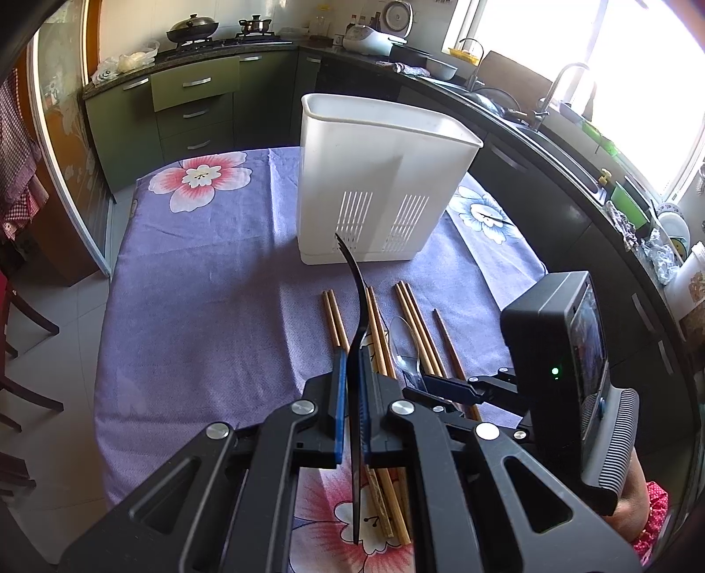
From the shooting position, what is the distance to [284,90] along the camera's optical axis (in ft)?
4.32

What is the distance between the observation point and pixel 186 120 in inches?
43.52

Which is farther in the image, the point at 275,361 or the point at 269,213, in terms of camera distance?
the point at 269,213

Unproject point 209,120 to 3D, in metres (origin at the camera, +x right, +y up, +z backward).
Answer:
(-0.818, 0.984, -1.202)

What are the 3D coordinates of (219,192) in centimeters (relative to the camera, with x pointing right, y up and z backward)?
(-17.7, 13.0, -32.0)

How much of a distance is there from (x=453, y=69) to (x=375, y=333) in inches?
51.13

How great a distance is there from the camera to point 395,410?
0.08 m

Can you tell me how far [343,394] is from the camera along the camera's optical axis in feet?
0.28

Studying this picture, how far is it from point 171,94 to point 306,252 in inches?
55.56

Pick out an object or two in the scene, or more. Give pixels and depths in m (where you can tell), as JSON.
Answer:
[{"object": "purple cloth", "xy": [198, 287], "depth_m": 0.237}, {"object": "black fork", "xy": [363, 308]}]

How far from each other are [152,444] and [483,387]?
0.27 meters

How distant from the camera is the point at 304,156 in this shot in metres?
0.18

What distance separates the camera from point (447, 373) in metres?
0.24

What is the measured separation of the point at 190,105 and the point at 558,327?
1.71m

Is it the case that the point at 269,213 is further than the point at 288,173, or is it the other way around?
the point at 288,173

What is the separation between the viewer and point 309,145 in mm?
165

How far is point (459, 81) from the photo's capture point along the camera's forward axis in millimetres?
987

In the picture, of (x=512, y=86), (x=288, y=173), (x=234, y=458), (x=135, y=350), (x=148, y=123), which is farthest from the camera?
(x=148, y=123)
